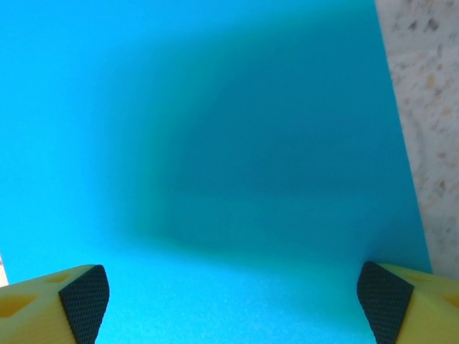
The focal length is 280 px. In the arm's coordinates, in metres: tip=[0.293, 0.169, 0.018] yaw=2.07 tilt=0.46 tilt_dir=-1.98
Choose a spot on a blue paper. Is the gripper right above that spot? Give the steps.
Blue paper: pixel (206, 148)
Going straight down, the gripper lands at: (244, 263)
Gap right in the image ≈ -0.014 m
Gap up in the image ≈ 0.043 m
Image right, in the arm's axes = (cos(yaw), sin(yaw)) = (cos(2.07), sin(2.07)) = (-0.479, 0.878)
Image up, in the arm's axes = (-sin(yaw), cos(yaw)) = (-0.878, -0.479)
Move = gap right × image right + gap up × image up = -0.014 × (-0.479, 0.878) + 0.043 × (-0.878, -0.479) = (-0.031, -0.033) m
Goal = tip + move = (0.293, 0.169) + (-0.031, -0.033) = (0.262, 0.136) m
Distance to move = √((-0.031)² + (-0.033)²) = 0.045 m
Lined up (within 0.02 m)? 0.045 ≥ 0.02, so no
